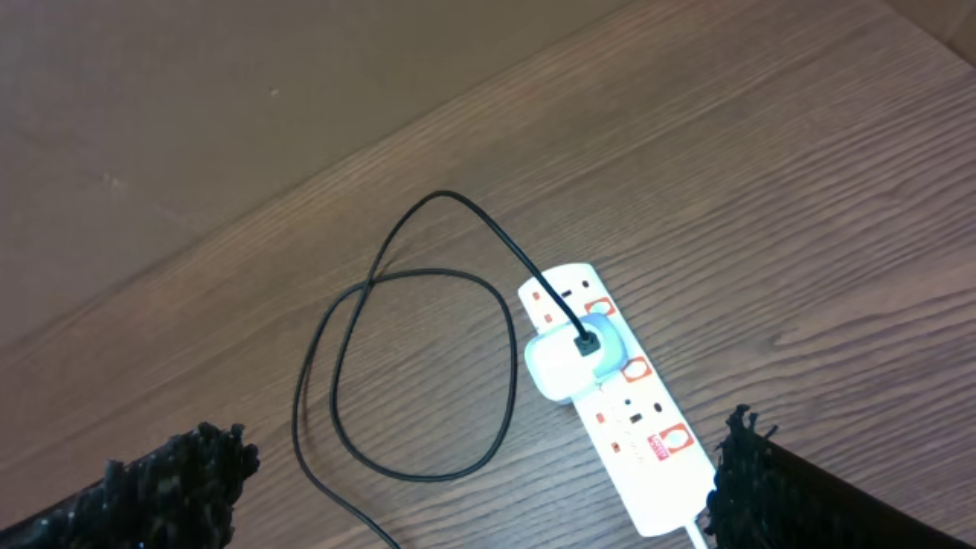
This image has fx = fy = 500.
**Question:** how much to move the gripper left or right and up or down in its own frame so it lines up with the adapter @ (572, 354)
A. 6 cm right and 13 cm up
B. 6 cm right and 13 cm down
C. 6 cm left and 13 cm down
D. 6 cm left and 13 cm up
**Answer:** B

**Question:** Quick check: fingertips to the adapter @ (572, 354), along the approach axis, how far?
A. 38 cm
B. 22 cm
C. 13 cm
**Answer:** B

